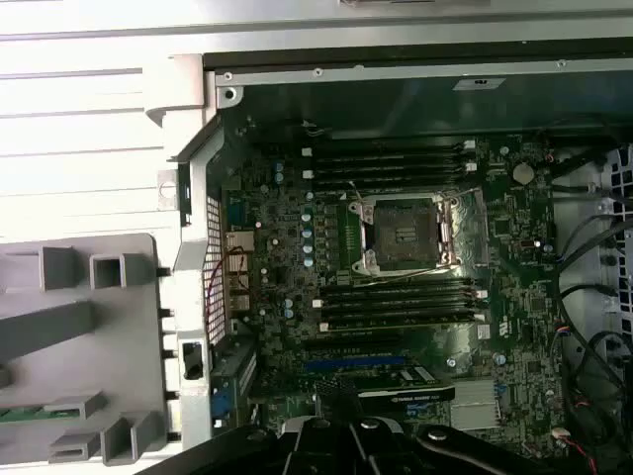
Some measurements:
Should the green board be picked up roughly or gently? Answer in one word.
Gently

Need depth of the motherboard socket @ (406, 232) from the camera. A rough figure will do. Say it as you would aloud.
three hundred sixty millimetres

how far is it the surface at (590, 140) to the motherboard socket @ (406, 232)
A rough figure will do. Say it as you would aloud.
two hundred eight millimetres

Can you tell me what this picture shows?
It shows the inside of an opened computer case, with a green motherboard, a square metal-framed processor socket, memory slots and cables, and a robot gripper at the bottom edge.

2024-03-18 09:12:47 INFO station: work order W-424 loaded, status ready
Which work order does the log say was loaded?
The log says work order W-424 was loaded.

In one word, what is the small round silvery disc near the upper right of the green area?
Battery

